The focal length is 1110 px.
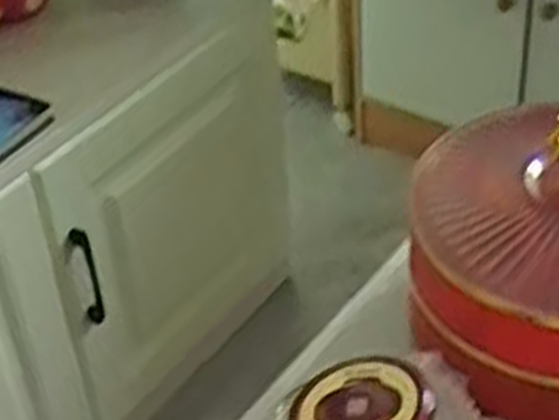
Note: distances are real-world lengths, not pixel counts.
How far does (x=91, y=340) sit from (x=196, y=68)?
12.66 inches

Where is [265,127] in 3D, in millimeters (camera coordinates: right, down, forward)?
(-17, -99, 1332)

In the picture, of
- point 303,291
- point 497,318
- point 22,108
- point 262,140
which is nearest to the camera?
point 497,318

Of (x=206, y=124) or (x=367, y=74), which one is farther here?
(x=367, y=74)

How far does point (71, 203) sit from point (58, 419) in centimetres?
26.1

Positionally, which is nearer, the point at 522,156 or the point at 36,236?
the point at 522,156

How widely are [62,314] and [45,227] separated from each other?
4.49 inches

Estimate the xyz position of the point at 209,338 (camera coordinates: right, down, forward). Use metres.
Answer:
(-0.091, 0.166, 1.422)

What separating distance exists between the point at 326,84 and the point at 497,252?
1.05 m

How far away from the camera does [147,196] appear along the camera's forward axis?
1.21m

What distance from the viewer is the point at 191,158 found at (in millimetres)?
1243

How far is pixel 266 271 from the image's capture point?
1.45 meters

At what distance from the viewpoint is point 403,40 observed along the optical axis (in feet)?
5.85

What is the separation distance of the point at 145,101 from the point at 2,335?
277 mm

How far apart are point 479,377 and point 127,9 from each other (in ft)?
1.89

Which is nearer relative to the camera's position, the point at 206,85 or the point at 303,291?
the point at 206,85

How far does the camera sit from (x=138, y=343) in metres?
1.30

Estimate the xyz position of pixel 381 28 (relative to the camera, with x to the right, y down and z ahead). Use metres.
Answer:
(0.165, -0.294, 1.802)

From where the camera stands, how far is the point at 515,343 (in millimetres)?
727

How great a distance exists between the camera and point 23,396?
3.799 feet

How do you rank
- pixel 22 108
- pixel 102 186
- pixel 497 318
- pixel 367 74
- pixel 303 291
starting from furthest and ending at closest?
1. pixel 367 74
2. pixel 303 291
3. pixel 102 186
4. pixel 22 108
5. pixel 497 318

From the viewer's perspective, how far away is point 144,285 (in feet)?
4.16

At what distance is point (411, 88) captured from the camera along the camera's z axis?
1831 mm
